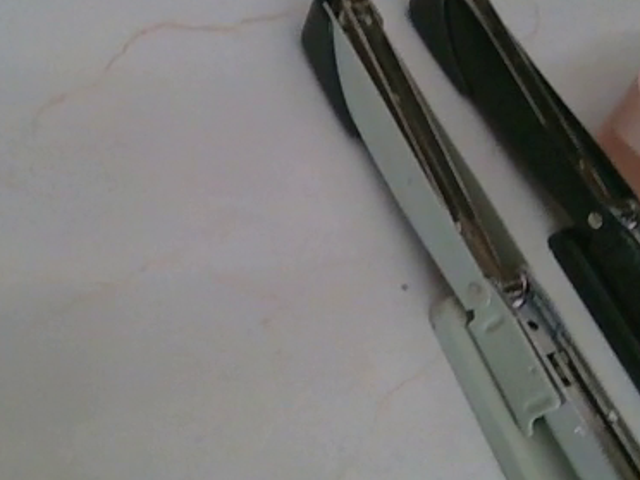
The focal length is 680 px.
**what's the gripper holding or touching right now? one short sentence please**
no gripper can be seen holding or touching anything.

**How far from the camera would you say pixel <298, 155> is in centimeters? Reply in plain English.**
The distance from the camera to pixel <298, 155> is 25.7 cm.

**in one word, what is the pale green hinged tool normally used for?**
stapling

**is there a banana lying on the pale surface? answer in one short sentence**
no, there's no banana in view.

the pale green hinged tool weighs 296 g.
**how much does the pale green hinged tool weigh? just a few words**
296 g

**How far from the camera would you say the spot at <415, 157> is in centimeters? Reply in plain English.**
The distance between the lens and the spot at <415, 157> is 23.9 cm.

